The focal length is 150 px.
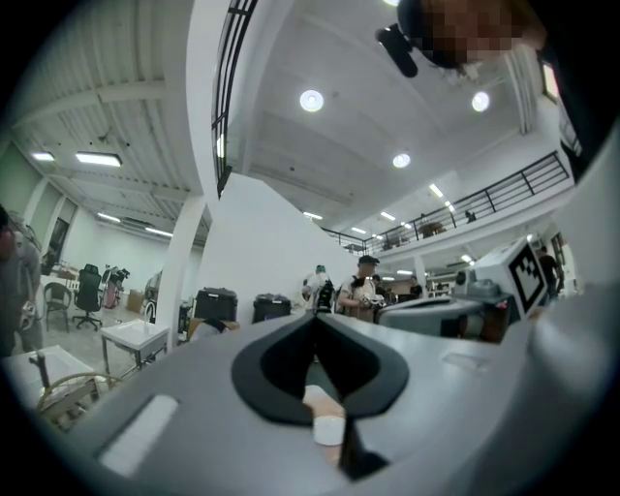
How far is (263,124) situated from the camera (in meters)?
4.062

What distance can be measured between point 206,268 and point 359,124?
5.625 meters

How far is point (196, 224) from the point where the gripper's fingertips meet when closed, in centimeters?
239.0

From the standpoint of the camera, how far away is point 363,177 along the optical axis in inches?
231.27

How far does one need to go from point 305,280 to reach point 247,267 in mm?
1250

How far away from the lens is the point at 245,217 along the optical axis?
116.44 inches

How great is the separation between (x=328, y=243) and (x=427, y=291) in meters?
3.438

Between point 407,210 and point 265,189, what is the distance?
7.099 m

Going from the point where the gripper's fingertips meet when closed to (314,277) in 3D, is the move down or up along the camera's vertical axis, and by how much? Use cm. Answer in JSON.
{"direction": "down", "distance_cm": 55.1}

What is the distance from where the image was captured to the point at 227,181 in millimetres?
2976

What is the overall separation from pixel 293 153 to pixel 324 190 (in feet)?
7.598

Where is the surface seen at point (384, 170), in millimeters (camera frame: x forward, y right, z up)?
(5333, 2752, 2872)

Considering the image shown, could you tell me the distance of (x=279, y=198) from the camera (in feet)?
11.637

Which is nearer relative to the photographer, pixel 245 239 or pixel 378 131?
pixel 245 239

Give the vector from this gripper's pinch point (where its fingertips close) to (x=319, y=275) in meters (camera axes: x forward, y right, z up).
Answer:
(2.321, 0.044, -0.517)

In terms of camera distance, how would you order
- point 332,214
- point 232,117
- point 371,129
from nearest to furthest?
1. point 232,117
2. point 371,129
3. point 332,214

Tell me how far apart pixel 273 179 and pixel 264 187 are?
3419 mm

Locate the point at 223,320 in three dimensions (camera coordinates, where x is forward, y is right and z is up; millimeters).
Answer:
(1618, -1223, -1037)

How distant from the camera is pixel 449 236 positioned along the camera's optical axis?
356.0 centimetres

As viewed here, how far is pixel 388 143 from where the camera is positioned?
13.921 ft

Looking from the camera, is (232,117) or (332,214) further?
(332,214)

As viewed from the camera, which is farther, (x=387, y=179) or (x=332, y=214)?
(x=332, y=214)

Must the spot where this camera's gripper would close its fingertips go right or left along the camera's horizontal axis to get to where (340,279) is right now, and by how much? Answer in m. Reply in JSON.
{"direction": "right", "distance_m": 0.627}

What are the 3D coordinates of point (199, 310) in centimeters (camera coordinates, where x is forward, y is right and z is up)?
(153.9, -154.5, -91.1)

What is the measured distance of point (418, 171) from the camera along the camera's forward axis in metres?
4.886

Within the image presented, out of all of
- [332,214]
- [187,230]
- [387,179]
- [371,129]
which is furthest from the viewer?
[332,214]

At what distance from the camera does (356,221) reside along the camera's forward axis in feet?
27.217
